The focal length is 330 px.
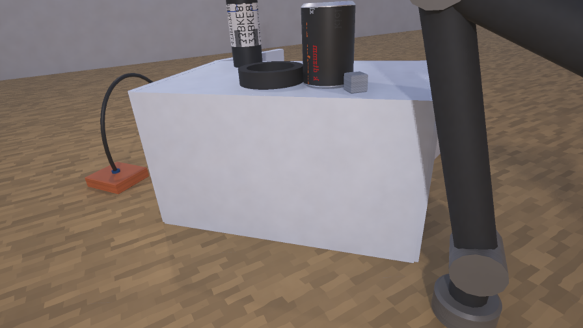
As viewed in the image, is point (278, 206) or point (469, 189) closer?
point (469, 189)

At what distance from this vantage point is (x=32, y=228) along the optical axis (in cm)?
62.7

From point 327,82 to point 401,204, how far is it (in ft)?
0.647

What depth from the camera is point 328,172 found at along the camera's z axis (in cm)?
47.1

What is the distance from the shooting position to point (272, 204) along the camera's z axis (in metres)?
0.527

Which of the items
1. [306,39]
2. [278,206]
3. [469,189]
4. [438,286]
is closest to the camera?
[469,189]

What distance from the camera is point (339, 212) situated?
0.496 metres

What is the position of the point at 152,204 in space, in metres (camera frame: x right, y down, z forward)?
(-0.289, 0.083, 0.686)

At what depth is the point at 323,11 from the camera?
41.9cm

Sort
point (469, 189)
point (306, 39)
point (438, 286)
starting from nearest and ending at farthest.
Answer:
point (469, 189)
point (438, 286)
point (306, 39)

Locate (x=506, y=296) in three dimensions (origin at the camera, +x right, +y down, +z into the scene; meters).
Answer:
(0.283, 0.174, 0.435)

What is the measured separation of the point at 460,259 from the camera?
0.351 m

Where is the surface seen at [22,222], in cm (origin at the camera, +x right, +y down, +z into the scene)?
(-52.9, 11.5, 64.9)

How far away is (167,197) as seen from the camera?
58.9cm

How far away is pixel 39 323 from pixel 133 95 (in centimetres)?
33.7

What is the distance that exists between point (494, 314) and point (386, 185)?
189mm

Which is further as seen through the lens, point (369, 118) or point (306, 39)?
point (306, 39)

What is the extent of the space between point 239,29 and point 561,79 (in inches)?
60.30

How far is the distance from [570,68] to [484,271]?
212mm

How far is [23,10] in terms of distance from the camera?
2079 mm

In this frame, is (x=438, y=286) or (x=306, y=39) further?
(x=306, y=39)

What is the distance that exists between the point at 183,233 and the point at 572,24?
1.882 feet

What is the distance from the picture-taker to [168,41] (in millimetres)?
2561
